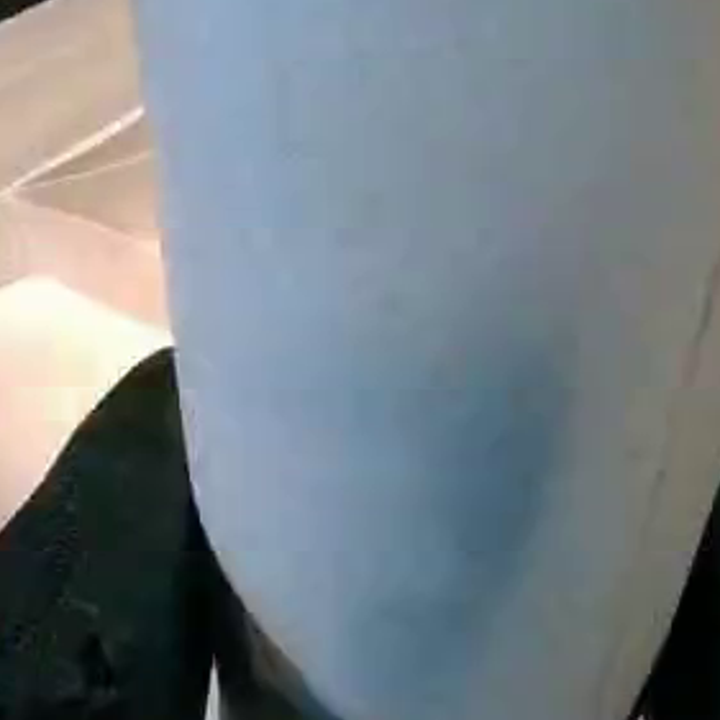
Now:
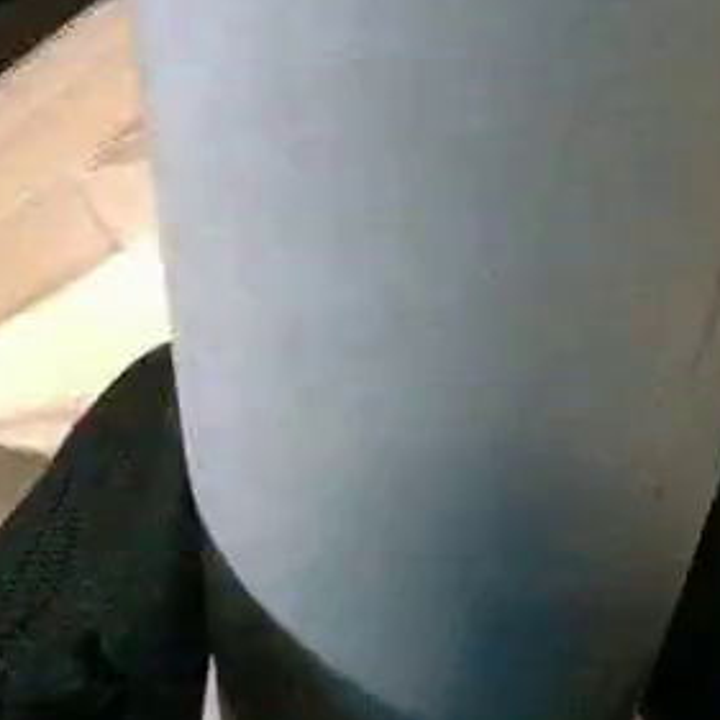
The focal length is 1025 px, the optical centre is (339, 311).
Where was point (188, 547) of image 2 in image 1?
on the gripper
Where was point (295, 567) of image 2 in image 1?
moved
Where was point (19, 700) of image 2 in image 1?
on the gripper
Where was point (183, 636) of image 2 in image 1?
on the gripper
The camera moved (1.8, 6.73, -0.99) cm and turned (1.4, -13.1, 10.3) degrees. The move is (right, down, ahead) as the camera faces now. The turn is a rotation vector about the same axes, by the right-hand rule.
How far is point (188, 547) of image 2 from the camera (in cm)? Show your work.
In image 1: it moves with the camera, so can't triangulate
Depth ≈ 8.0 cm
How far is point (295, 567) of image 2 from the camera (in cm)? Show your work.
In image 1: it moved, so can't triangulate
Depth ≈ 7.1 cm
